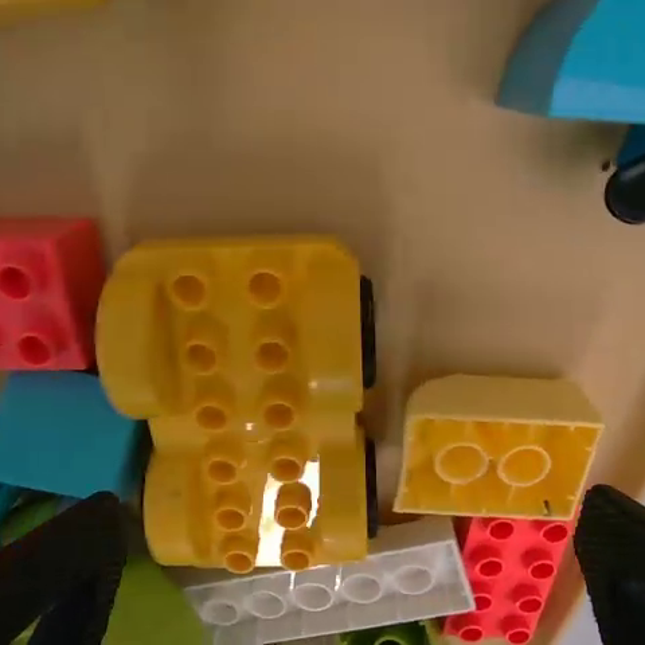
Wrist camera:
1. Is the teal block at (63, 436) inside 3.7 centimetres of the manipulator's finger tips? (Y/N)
N
